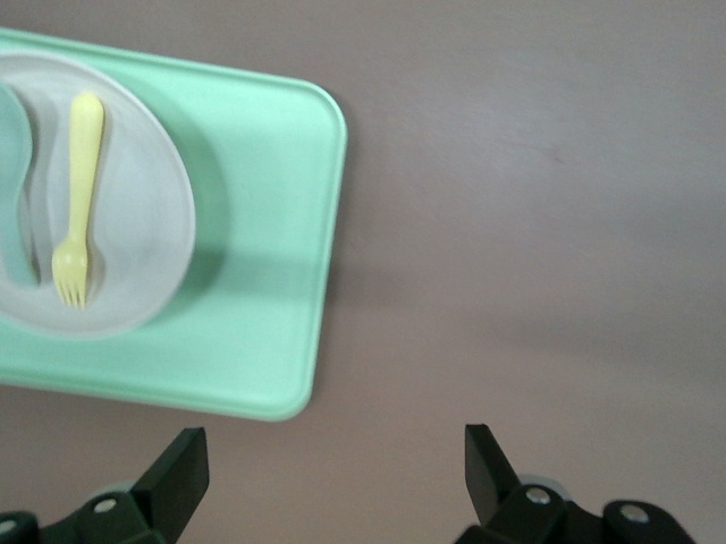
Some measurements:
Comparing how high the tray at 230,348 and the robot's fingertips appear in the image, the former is higher.
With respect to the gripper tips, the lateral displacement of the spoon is 23 cm to the left.
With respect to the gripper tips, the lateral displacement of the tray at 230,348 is 10 cm to the left.
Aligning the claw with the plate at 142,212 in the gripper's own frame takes 15 cm to the left and 9 cm up.
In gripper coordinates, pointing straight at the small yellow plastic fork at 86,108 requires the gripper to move up.
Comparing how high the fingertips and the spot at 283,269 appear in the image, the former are lower.
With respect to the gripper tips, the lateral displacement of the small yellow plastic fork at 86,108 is 18 cm to the left.
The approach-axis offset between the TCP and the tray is 19 cm.
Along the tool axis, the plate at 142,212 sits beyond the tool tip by 17 cm.
